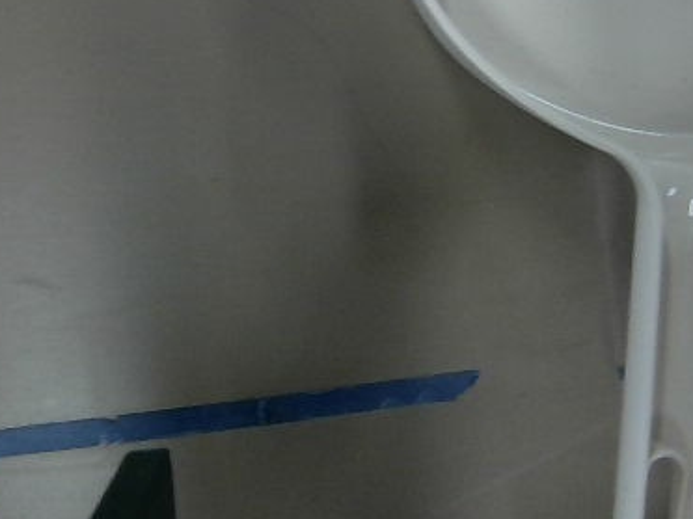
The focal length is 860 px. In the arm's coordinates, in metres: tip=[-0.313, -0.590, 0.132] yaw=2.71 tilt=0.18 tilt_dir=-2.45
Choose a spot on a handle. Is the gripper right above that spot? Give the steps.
Handle: pixel (692, 212)
Going straight down, the gripper lands at: (370, 336)
Offset right in the image ≈ 0.089 m
Offset up in the image ≈ 0.043 m
Image right, in the arm's axes = (cos(yaw), sin(yaw)) = (cos(2.71), sin(2.71)) = (-0.908, 0.418)
Image up, in the arm's axes = (-sin(yaw), cos(yaw)) = (-0.418, -0.908)
Move = offset right * image right + offset up * image up = 0.089 * (-0.908, 0.418) + 0.043 * (-0.418, -0.908) = (-0.099, -0.002) m
Target = tip + move = (-0.313, -0.590) + (-0.099, -0.002) = (-0.412, -0.592) m
Distance to move = sqrt((-0.099)^2 + (-0.002)^2) = 0.099 m
Lined up (within 0.02 m)? 0.099 >= 0.02, so no
